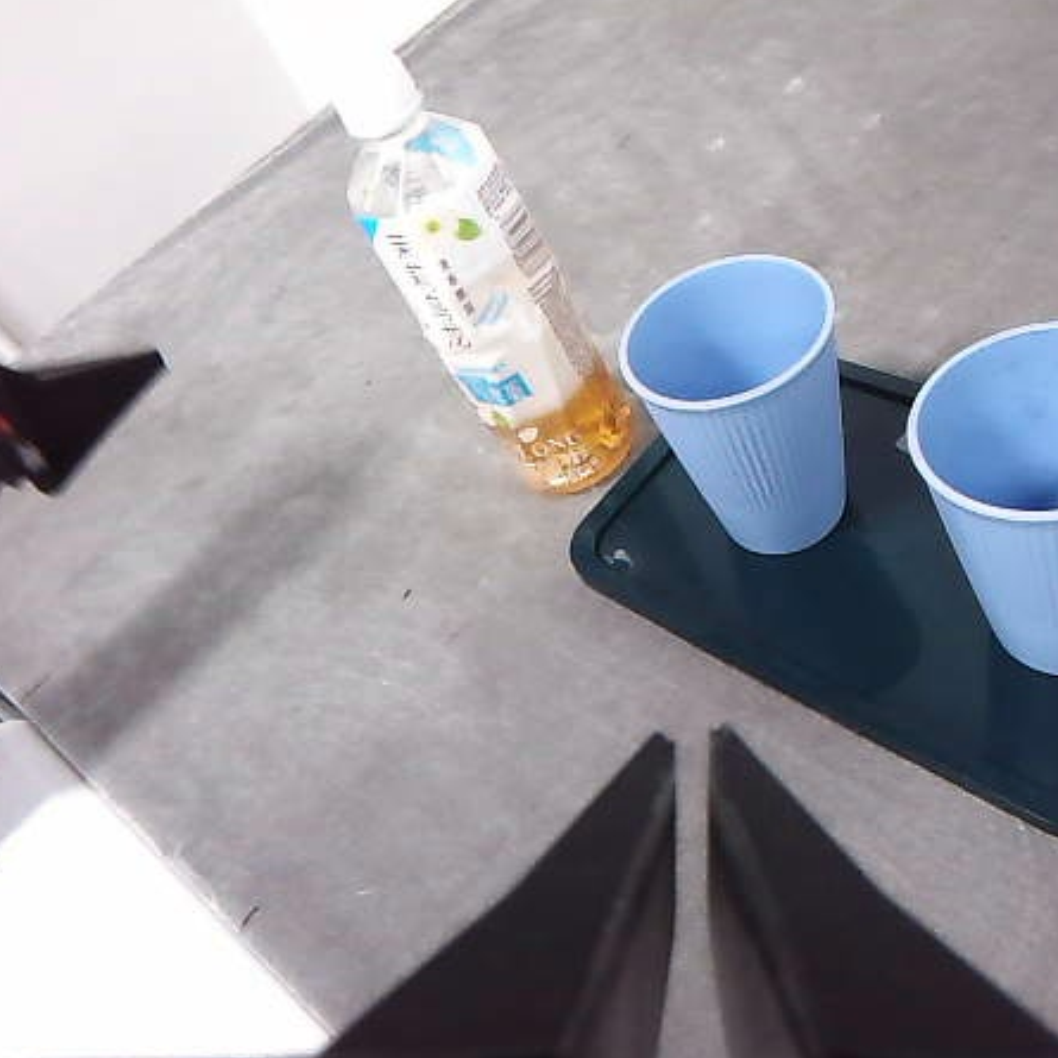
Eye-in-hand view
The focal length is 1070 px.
Tell me how wide the jasmine bottle at [479, 276] is.
Answer: Around 64 mm
I need the length of the jasmine bottle at [479, 276].
Answer: Around 206 mm
What depth does the camera see the tray at [954, 633] at?
Answer: Around 410 mm
